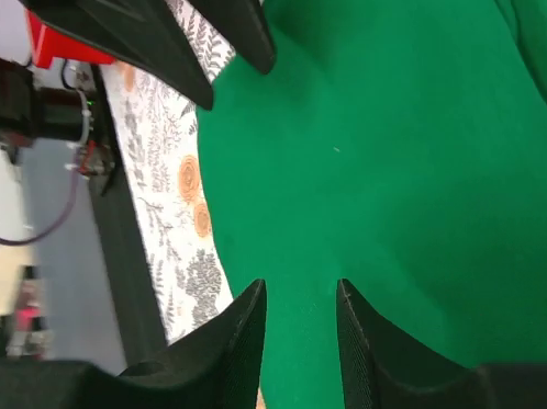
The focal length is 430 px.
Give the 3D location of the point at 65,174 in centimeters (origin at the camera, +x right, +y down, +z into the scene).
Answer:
(-32.0, -4.5, 69.1)

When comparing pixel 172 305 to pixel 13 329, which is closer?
pixel 172 305

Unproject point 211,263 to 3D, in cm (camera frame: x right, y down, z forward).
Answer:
(-4.8, 4.7, 34.0)

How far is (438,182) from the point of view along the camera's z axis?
167mm

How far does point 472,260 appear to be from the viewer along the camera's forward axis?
156mm

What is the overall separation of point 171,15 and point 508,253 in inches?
5.81

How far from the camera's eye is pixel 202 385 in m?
0.063

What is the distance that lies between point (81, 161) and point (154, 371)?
21.28 inches

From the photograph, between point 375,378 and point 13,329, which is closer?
point 375,378

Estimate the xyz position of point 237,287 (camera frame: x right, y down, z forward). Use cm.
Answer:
(-2.2, 5.1, 26.4)

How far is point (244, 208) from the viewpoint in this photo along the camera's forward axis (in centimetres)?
25.1

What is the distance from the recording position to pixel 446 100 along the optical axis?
165 millimetres

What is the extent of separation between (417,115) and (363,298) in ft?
0.292

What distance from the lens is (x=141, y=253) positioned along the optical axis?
0.453 m

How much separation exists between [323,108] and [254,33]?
50mm

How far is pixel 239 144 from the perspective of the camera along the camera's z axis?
24.9 cm

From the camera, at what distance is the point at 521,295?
0.469 ft

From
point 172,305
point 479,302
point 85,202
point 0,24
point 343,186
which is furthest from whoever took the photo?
point 0,24

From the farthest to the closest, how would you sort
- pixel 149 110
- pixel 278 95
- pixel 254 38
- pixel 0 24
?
pixel 0 24
pixel 149 110
pixel 278 95
pixel 254 38

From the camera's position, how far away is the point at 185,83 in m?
0.170

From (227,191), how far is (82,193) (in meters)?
0.428

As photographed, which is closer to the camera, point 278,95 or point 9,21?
point 278,95

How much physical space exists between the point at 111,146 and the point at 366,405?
1.640 feet
